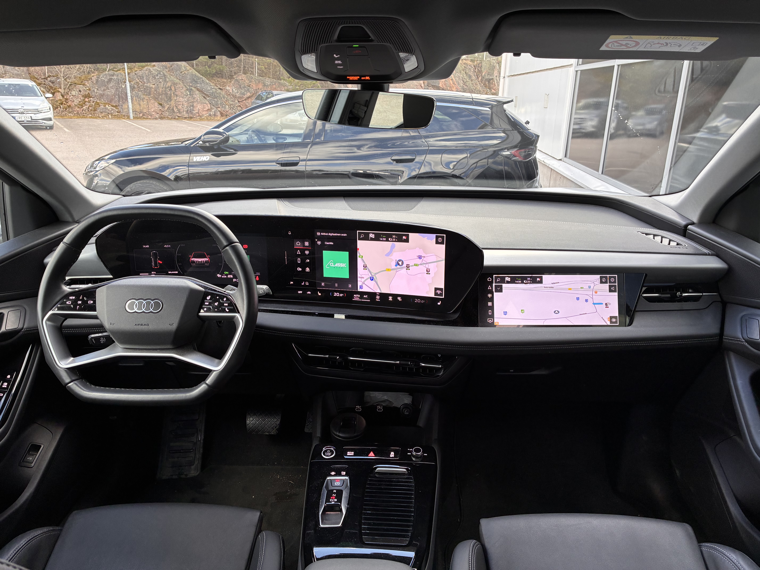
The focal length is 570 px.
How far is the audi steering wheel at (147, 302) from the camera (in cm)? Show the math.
Opposite edges: (36, 308), (257, 308)
True span ≈ 38.0 cm
Apparent span = 257 - 36 = 221 px
Depth = focal length · true span / apparent span = 570 · 38.0 / 221 = 98.0 cm
